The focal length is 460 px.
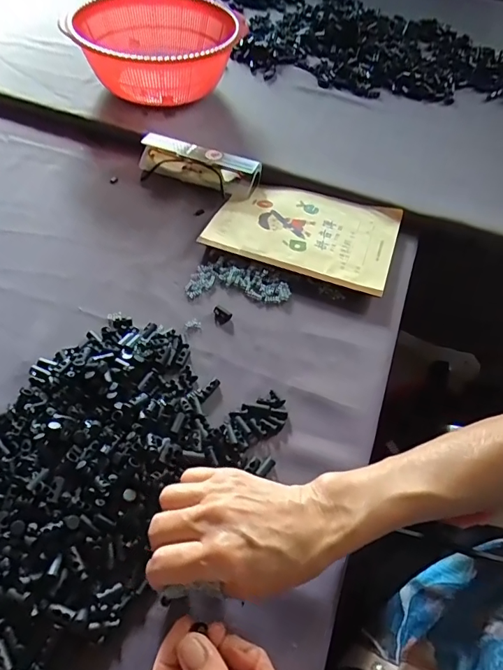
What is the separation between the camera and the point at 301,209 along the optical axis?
0.56 m

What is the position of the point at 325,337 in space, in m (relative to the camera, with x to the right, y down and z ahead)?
(0.074, 0.002, 0.458)

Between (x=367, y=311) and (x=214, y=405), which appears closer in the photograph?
(x=214, y=405)

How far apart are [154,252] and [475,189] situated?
2.013 feet

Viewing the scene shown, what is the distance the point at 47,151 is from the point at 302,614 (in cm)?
61.5

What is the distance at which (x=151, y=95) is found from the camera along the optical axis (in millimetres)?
643

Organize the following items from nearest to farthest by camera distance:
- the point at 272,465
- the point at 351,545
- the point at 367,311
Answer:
1. the point at 351,545
2. the point at 272,465
3. the point at 367,311

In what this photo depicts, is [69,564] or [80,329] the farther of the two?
[80,329]

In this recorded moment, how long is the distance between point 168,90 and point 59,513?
1.845ft

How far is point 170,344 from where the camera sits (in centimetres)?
43.0

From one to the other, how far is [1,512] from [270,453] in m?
0.20

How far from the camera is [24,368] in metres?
0.41

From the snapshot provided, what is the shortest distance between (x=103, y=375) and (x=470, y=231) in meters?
0.44

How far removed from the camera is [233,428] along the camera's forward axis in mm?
389

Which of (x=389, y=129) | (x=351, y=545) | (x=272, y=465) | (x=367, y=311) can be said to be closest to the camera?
(x=351, y=545)

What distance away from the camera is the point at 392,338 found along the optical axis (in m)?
0.45

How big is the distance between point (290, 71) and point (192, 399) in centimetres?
63.3

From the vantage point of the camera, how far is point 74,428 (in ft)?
1.18

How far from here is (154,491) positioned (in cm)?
34.1

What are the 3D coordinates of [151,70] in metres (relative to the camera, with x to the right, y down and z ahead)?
(-0.131, -0.346, 0.596)

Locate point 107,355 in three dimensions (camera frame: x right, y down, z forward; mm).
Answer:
(-128, 18, 404)

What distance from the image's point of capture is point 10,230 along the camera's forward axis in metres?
0.52
